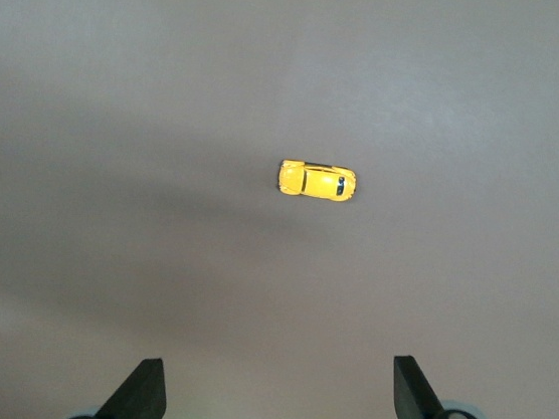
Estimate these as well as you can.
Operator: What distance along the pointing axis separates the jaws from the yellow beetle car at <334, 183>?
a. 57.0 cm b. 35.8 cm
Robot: b
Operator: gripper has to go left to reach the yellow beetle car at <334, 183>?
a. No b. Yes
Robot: a
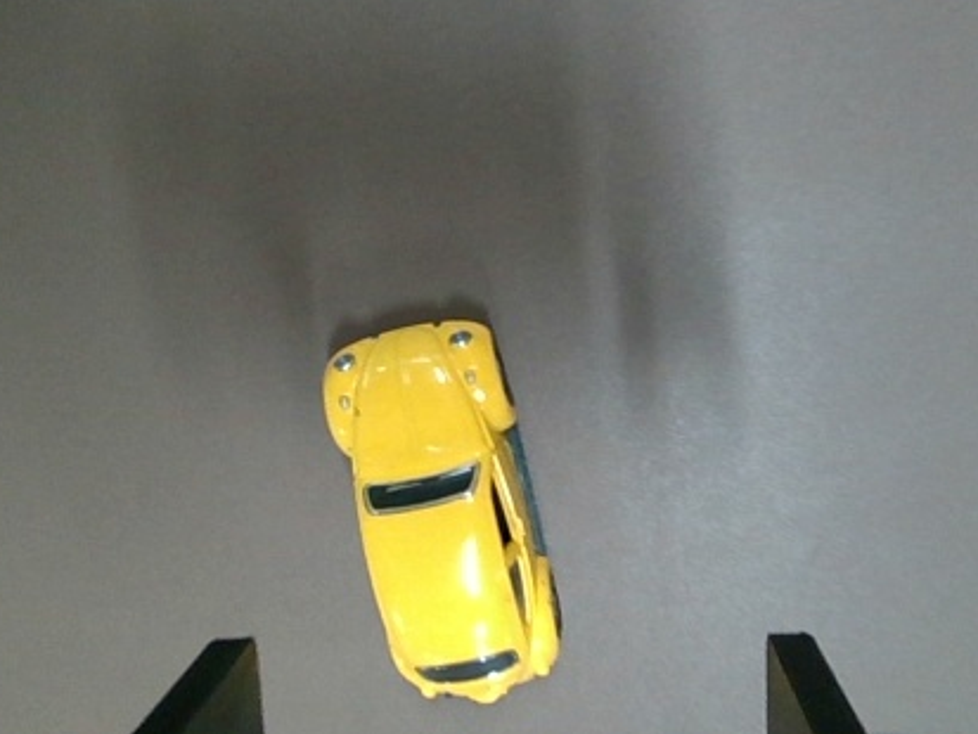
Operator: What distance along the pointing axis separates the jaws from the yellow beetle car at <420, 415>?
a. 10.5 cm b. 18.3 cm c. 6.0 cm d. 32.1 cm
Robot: c
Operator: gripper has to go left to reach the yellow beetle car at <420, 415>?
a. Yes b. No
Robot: a
